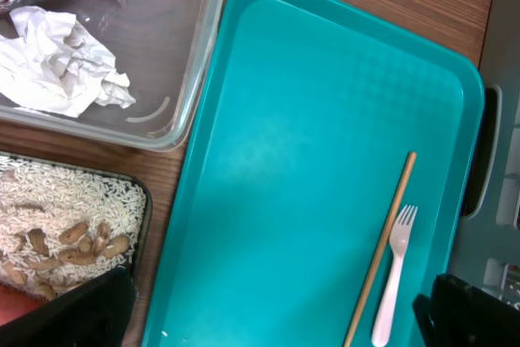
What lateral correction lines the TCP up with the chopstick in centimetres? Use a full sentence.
The TCP must translate sideways to align with the chopstick, by 11.1 cm right.
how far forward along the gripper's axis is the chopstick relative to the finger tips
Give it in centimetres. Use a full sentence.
Looking down the gripper's axis, the fingertips are behind the chopstick by 20.5 cm.
